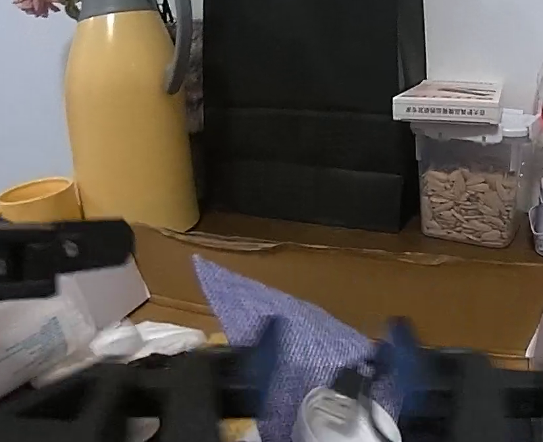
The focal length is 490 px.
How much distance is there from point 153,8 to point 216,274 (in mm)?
378

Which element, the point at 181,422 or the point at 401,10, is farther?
the point at 401,10

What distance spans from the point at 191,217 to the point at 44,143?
2.003 feet

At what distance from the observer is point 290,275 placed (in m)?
0.333

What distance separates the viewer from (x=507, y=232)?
433 mm

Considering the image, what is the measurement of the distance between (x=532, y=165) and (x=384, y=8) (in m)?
0.224

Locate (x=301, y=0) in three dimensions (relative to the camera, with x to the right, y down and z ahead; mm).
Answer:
(27, -236, 487)

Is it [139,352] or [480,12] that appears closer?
[139,352]

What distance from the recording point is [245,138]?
57.5cm

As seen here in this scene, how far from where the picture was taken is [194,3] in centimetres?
65.3

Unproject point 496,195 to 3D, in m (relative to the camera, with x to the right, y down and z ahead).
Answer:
(0.211, -0.024, 0.426)

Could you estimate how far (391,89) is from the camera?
0.459 meters

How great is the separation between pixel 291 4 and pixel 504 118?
0.255 metres

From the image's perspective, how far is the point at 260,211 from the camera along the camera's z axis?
0.588 meters

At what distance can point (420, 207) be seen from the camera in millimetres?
484

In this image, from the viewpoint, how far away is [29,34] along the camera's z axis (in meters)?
0.905

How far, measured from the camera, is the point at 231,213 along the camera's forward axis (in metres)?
0.611

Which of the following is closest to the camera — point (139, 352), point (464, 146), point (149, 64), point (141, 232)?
point (139, 352)

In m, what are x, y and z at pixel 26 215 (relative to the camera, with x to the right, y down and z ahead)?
(-0.256, -0.004, 0.465)

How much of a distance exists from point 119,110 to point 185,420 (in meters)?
0.453

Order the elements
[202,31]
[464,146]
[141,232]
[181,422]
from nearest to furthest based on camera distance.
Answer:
1. [181,422]
2. [141,232]
3. [464,146]
4. [202,31]

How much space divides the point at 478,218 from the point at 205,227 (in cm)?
30.4

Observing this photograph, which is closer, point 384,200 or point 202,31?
point 384,200
